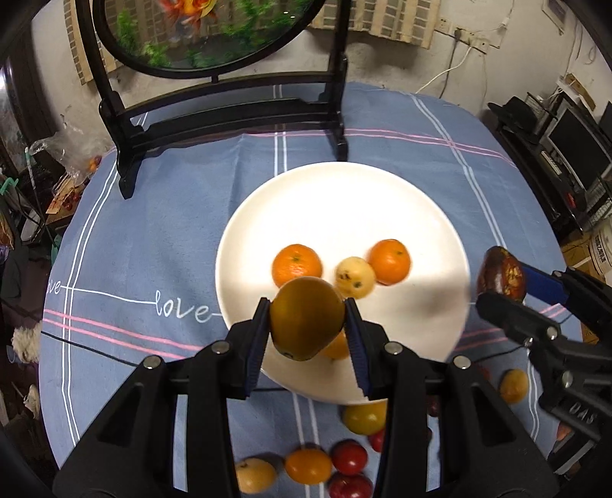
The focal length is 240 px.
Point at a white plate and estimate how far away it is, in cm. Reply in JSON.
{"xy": [344, 199], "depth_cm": 26.8}
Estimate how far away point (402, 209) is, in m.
0.262
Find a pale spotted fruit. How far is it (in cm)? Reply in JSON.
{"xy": [355, 277], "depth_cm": 19.5}
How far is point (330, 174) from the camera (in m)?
0.269
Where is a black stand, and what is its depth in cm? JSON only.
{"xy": [230, 111], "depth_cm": 29.4}
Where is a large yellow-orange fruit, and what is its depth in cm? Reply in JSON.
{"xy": [306, 318], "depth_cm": 9.8}
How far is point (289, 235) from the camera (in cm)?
24.9
